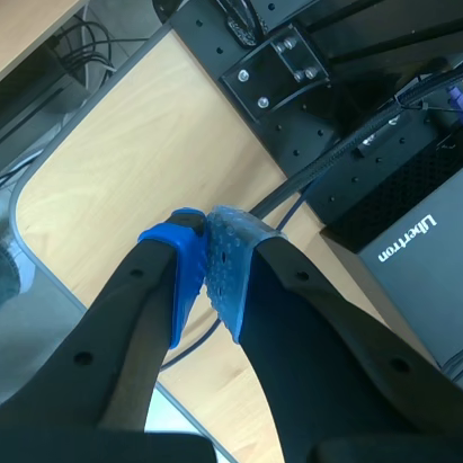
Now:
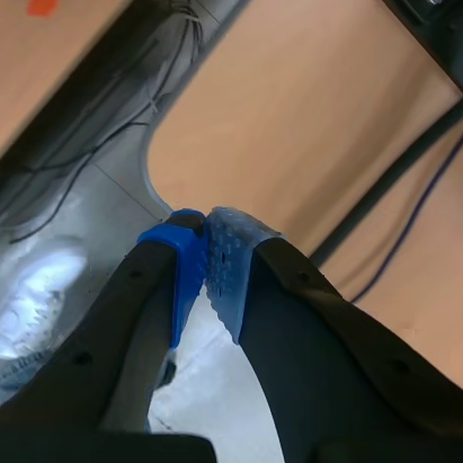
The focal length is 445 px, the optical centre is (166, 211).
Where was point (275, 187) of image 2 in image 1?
[129, 244]
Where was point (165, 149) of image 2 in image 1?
[32, 201]
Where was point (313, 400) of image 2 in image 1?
on the gripper
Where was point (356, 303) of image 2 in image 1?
[196, 350]
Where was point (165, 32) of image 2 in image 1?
[67, 84]
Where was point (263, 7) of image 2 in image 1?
[126, 90]
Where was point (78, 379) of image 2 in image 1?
on the gripper
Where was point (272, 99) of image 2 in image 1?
[130, 168]
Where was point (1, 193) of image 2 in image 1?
out of view
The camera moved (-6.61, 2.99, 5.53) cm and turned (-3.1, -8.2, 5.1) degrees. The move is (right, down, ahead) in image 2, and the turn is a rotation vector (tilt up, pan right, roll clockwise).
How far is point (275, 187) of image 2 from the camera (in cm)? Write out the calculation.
In image 1: (129, 244)
Lens distortion: small
Corrected for the turn = (129, 244) rotated by (3.1, 8.2, -5.1) degrees = (195, 220)
Parallax in x = 195 - 275 = -80 px
Pixels from centre = 195 - 166 = 29 px
Depth = (focal length × move right - pixels from centre × move ahead) / parallax = (445 × (-6.61) - 29 × 5.53) / (-80) = (-2941.45 - 160.37) / (-80) = -3101.82 / (-80) = 38.8 cm
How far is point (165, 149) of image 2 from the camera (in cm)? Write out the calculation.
In image 1: (32, 201)
Lens distortion: small
Corrected for the turn = (32, 201) rotated by (3.1, 8.2, -5.1) degrees = (97, 186)
Parallax in x = 97 - 165 = -68 px
Pixels from centre = 97 - 166 = -69 px
Depth = (focal length × move right - pixels from centre × move ahead) / parallax = (445 × (-6.61) - (-69) × 5.53) / (-68) = (-2941.45 - (-381.57)) / (-68) = -2559.88 / (-68) = 37.6 cm
